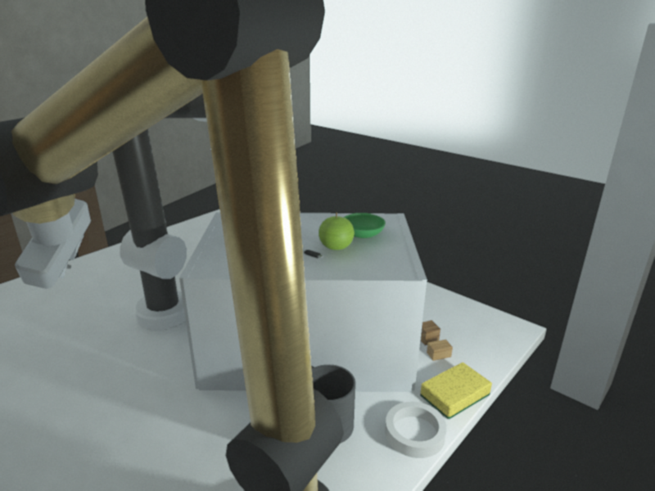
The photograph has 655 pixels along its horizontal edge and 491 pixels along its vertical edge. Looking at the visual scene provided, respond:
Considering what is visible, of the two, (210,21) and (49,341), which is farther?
(49,341)

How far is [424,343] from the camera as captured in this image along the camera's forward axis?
1.044m

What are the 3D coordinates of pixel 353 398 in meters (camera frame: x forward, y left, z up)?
(0.794, -0.042, -0.250)

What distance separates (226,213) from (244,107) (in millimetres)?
102

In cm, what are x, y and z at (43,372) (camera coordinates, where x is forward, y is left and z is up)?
(96.1, 55.9, -25.1)

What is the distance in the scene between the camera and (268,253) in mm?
458

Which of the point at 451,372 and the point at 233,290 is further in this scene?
the point at 451,372

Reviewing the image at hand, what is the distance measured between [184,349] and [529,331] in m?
0.756

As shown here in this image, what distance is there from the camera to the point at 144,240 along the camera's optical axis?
39.92 inches

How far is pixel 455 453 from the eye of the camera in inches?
72.36

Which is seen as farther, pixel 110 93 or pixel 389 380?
pixel 389 380

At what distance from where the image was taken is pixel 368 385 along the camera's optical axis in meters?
0.912

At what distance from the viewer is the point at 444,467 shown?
5.847ft

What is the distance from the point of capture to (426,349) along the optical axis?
1.018m

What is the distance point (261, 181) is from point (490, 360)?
2.471 ft

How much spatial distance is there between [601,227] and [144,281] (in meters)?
1.588

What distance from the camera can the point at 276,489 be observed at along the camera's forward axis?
553 millimetres
